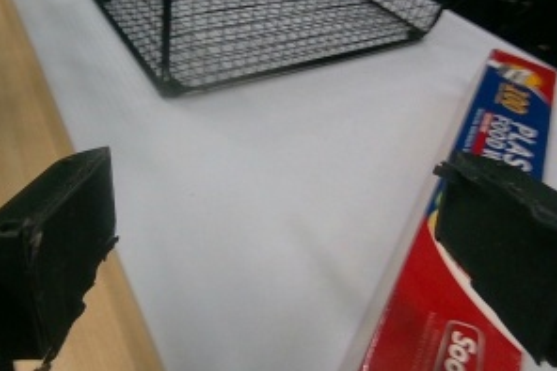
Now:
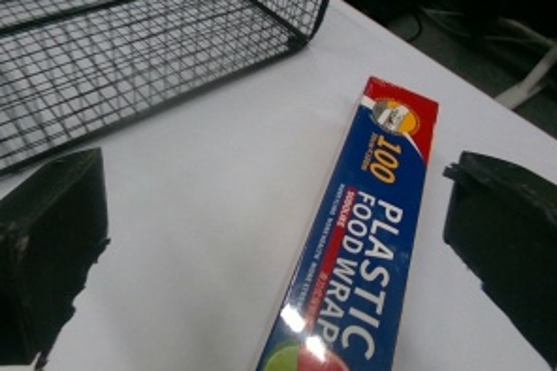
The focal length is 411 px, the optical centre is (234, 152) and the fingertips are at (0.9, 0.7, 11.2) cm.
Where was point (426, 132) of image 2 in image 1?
[548, 88]
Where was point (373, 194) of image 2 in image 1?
[507, 117]
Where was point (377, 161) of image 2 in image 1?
[507, 99]
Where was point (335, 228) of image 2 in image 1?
[479, 133]
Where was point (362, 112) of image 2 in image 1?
[488, 69]
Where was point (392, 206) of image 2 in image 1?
[525, 126]
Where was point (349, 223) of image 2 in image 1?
[489, 131]
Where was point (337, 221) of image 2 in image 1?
[480, 128]
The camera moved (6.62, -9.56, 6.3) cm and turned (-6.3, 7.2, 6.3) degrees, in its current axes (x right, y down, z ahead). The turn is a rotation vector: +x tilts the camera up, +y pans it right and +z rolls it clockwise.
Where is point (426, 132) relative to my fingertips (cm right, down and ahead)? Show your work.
Same point in image 1: (548, 88)
Lens distortion: small
With the camera's turn undone = (548, 88) rotated by (6.3, -7.2, -6.3) degrees = (469, 18)
Parallax in y = 18 - 132 = -114 px
Pixels from centre = 18 - 152 = -134 px
Depth = (focal length * move down - pixels from centre * move ahead) / parallax = (411 * (-9.56) - (-134) * 6.3) / (-114) = (-3929.16 - (-844.2)) / (-114) = -3084.96 / (-114) = 27.1 cm
Right of the camera = (x - centre x) * depth / focal length = (426 - 234) * 27.1 / 411 = 12.7 cm
Down from the camera = (y - centre y) * depth / focal length = (132 - 152) * 27.1 / 411 = -1.3 cm
Offset = (right, down, depth) - fingertips = (12.7, -1.3, 27.1) - (0.9, 0.7, 11.2) = (11.8, -2.0, 15.9) cm
If I closed now, would that point be between the fingertips? no
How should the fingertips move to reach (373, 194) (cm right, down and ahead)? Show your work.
Same point in image 1: (507, 117)
Lens distortion: small
With the camera's turn undone = (507, 117) rotated by (6.3, -7.2, -6.3) degrees = (435, 49)
Parallax in y = 49 - 194 = -145 px
Pixels from centre = 49 - 152 = -103 px
Depth = (focal length * move down - pixels from centre * move ahead) / parallax = (411 * (-9.56) - (-103) * 6.3) / (-145) = (-3929.16 - (-648.9)) / (-145) = -3280.26 / (-145) = 22.6 cm
Right of the camera = (x - centre x) * depth / focal length = (373 - 234) * 22.6 / 411 = 7.6 cm
Down from the camera = (y - centre y) * depth / focal length = (194 - 152) * 22.6 / 411 = 2.3 cm
Offset = (right, down, depth) - fingertips = (7.6, 2.3, 22.6) - (0.9, 0.7, 11.2) = (6.7, 1.6, 11.4) cm
If I closed now, would that point be between the fingertips? no
